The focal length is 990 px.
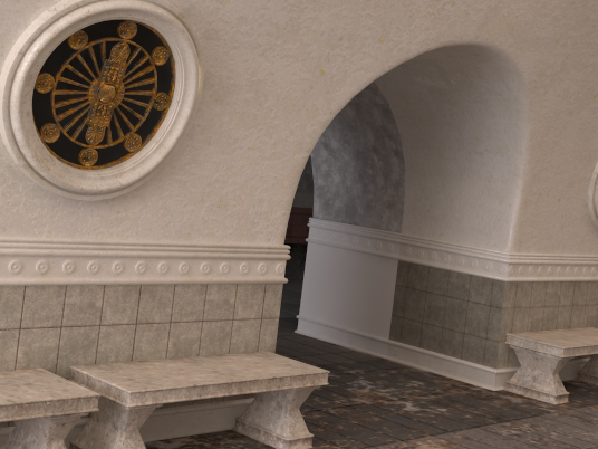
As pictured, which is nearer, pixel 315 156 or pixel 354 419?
pixel 354 419

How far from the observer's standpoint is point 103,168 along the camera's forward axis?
18.9ft

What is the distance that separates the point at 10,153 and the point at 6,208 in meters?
0.30

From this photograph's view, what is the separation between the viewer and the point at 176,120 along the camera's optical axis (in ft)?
19.4

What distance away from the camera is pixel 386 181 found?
980 cm

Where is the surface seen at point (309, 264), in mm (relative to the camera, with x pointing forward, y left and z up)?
(10585, -118, -416)

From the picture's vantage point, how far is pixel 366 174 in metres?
9.99

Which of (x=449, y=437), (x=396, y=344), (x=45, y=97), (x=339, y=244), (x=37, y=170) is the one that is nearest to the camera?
(x=37, y=170)

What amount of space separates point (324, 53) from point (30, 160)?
2056 mm

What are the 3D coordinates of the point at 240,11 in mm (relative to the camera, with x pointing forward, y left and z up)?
(5839, 347, 1260)

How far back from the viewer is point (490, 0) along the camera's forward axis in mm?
6899

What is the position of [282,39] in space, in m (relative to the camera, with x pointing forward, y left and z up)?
(6.16, 0.10, 1.16)

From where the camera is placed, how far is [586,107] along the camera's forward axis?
28.4ft

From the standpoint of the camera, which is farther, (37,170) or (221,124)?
(221,124)

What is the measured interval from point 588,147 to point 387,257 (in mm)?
2218

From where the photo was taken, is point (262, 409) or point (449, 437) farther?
point (449, 437)

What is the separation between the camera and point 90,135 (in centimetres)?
563

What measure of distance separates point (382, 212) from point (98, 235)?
4466 mm

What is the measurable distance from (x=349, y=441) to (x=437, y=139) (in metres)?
3.44

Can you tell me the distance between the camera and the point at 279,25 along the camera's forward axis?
6071mm

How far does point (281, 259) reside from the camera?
685 centimetres

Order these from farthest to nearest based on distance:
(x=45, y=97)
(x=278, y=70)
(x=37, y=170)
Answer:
(x=278, y=70) → (x=45, y=97) → (x=37, y=170)

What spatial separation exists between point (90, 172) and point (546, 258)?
16.2 feet
